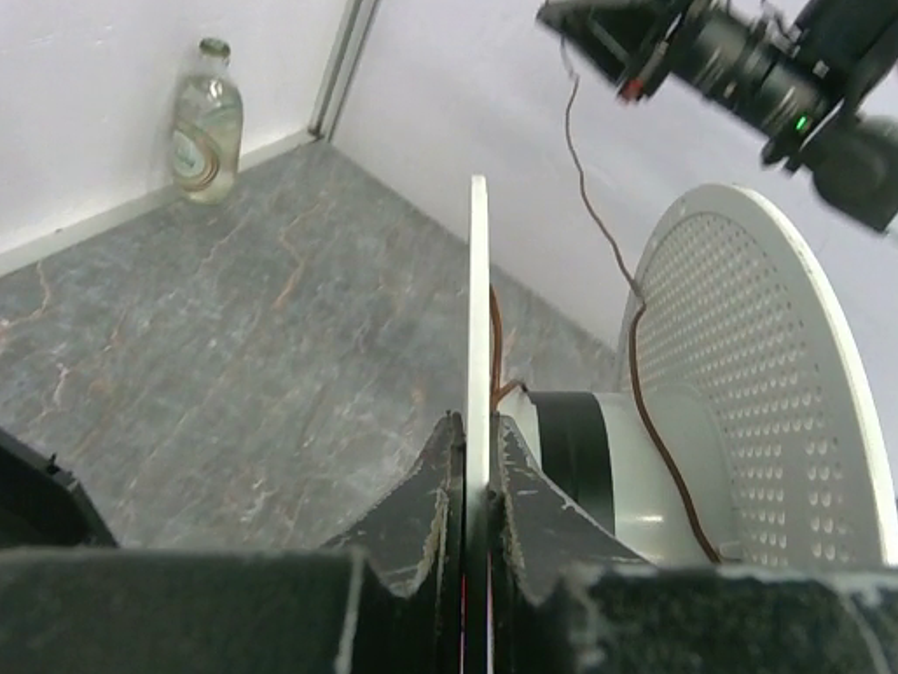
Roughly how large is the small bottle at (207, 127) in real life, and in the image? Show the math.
Real span ≈ 16.9 cm
Edges: (204, 203), (211, 39)
Apparent span = √((211 − 204)² + (203 − 39)²) = 164 px
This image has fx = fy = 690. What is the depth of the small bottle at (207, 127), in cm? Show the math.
Distance = focal length × real span ÷ apparent span = 690 × 16.9 ÷ 164 = 71.1 cm
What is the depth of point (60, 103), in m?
0.57
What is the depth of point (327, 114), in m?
0.94
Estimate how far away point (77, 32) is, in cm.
54.2
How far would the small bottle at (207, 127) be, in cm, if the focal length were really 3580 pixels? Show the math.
Distance = focal length × real span ÷ apparent span = 3580 × 16.9 ÷ 164 = 368.9 cm
